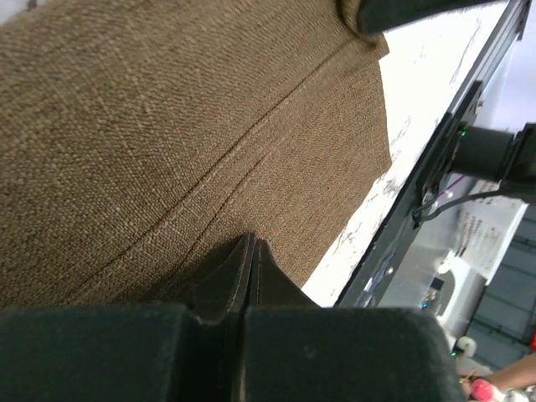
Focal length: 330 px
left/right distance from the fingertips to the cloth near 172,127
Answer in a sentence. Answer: The side offset from the fingertips to the cloth near 172,127 works out to 2.2 cm to the left.
